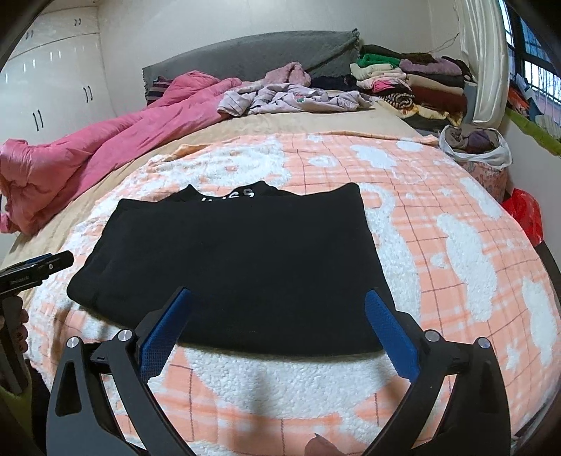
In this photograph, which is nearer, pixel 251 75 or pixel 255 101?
pixel 255 101

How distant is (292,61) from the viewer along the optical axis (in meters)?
1.442

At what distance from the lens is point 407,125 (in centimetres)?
66.5

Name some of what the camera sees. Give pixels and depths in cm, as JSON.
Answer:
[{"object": "grey headboard", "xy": [245, 52], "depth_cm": 142.4}]

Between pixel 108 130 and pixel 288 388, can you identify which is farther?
pixel 108 130

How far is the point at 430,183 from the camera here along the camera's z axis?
0.339 m

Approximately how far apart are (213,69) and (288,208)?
197.5 cm

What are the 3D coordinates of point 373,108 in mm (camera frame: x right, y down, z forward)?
(451, -581, 829)

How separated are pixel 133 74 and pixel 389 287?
293.3 cm

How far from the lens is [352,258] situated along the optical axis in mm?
215

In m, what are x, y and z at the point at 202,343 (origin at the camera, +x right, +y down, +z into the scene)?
(-0.070, 0.104, 0.170)

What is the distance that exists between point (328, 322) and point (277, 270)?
0.077 meters

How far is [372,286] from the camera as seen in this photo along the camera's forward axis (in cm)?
18.8

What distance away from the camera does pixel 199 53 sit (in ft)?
4.655

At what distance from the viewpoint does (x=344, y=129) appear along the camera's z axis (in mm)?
605

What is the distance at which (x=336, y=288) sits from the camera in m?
0.197

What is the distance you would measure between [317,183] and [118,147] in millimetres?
874

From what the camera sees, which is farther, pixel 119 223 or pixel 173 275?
pixel 119 223
